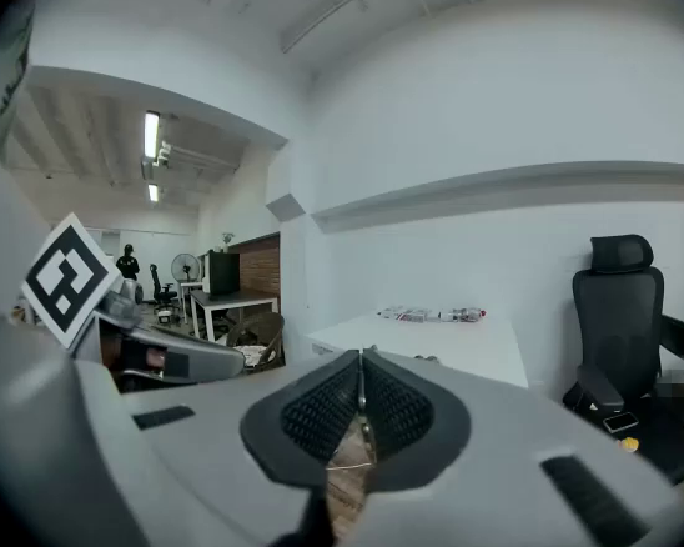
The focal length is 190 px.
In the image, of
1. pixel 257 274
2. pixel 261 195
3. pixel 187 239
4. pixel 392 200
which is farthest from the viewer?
pixel 187 239

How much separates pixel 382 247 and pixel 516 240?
79.1 cm

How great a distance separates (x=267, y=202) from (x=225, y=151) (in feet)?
8.567

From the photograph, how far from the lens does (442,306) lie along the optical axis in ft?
3.224

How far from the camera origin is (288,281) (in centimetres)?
162.6

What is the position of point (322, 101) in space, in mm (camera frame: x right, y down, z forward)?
(-222, -1633, 1396)

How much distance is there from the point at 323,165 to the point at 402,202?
0.724 metres

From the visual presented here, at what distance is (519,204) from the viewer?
668mm

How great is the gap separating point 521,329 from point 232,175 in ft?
14.760

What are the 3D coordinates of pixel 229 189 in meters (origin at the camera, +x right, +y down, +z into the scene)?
(-2.255, -1.612, 3.236)

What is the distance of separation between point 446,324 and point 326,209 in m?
1.098

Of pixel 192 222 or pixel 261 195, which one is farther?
pixel 192 222

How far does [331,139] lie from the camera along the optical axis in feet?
4.310

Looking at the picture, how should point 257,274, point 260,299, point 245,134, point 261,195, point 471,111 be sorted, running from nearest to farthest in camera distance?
point 471,111 < point 245,134 < point 260,299 < point 261,195 < point 257,274

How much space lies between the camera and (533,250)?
2.123 feet

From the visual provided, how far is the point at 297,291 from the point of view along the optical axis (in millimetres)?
1543

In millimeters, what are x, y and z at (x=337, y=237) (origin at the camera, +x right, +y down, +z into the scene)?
(-37, -287, 1497)

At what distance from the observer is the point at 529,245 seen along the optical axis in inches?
25.91

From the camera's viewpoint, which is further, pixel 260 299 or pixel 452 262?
pixel 260 299

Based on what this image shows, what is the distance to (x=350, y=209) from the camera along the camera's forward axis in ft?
4.456

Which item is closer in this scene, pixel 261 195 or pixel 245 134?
pixel 245 134

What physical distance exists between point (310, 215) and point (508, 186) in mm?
1371

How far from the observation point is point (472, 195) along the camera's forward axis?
0.829 meters
